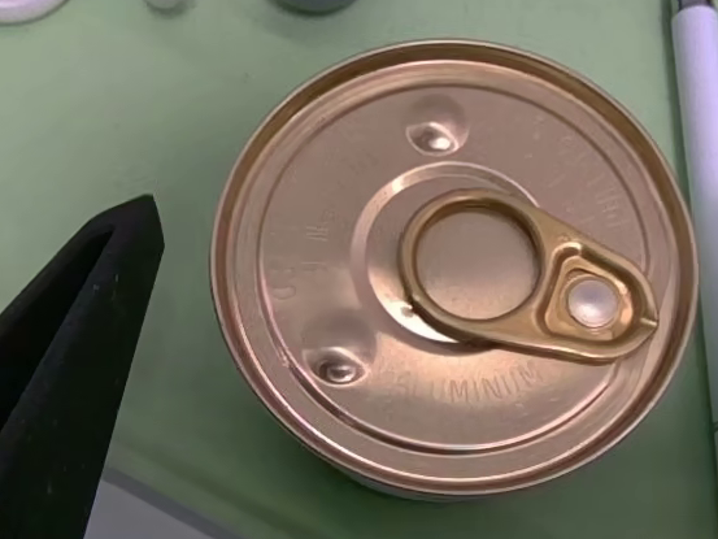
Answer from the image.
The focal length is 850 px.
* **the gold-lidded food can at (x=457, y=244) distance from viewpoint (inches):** 5
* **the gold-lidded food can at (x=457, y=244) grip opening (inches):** 3
